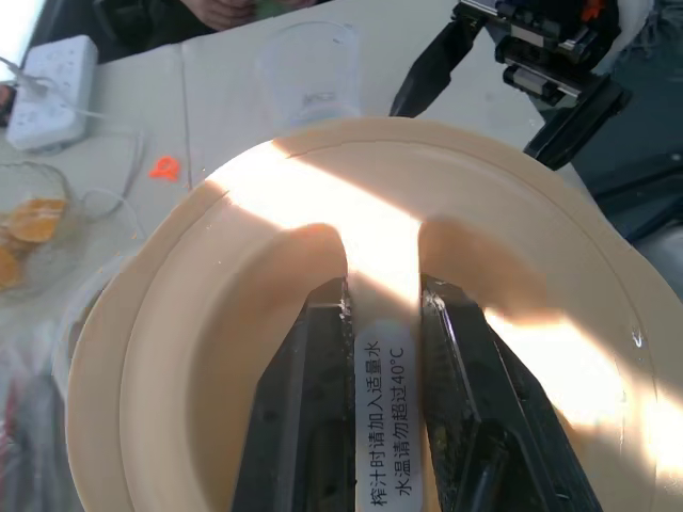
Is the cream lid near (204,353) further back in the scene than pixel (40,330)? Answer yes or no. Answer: No.
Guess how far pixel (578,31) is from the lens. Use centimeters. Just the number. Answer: 19.9
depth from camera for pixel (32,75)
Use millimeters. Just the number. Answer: 528
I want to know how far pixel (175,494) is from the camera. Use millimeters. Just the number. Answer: 88
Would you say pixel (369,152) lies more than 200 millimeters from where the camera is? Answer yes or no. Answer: No.
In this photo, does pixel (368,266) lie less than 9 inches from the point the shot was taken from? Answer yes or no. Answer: Yes.
